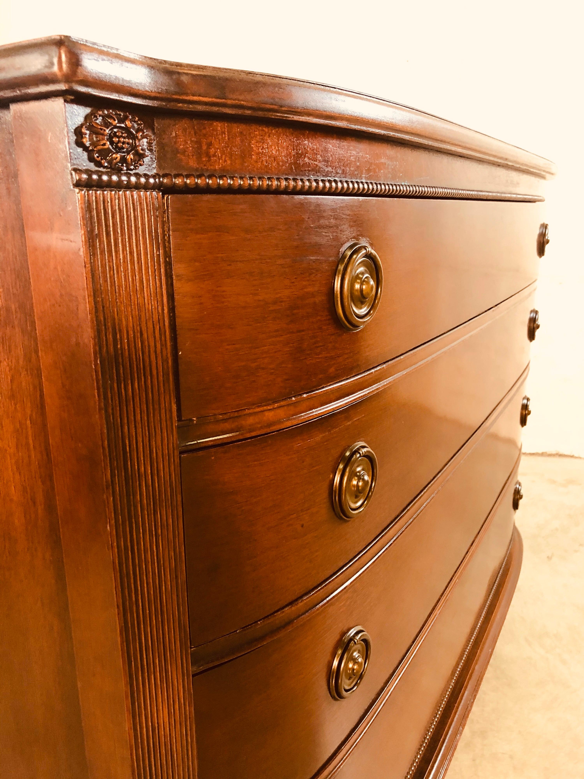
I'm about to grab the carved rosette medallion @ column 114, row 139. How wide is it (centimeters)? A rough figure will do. about 6 centimeters
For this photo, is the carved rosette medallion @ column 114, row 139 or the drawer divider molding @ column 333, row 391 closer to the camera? the carved rosette medallion
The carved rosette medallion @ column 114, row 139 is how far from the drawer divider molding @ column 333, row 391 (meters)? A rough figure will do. about 0.34 meters
